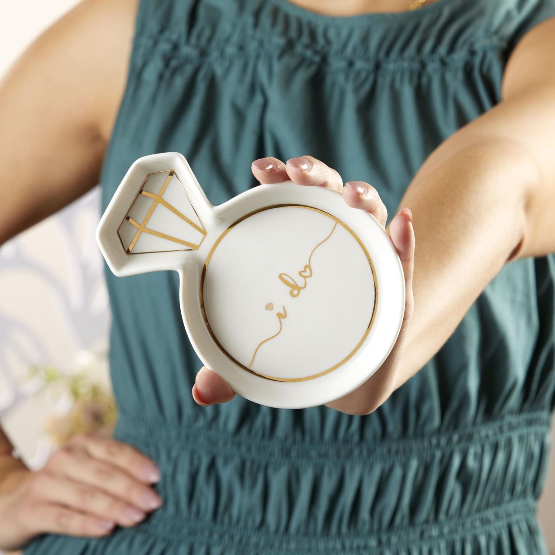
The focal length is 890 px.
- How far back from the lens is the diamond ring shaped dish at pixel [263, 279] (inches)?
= 15.4
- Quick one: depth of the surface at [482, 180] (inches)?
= 17.6
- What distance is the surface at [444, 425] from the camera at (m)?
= 0.585
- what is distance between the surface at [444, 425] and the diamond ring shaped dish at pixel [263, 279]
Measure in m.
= 0.245
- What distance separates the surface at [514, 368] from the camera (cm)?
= 57.9
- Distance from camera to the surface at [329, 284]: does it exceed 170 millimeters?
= Yes
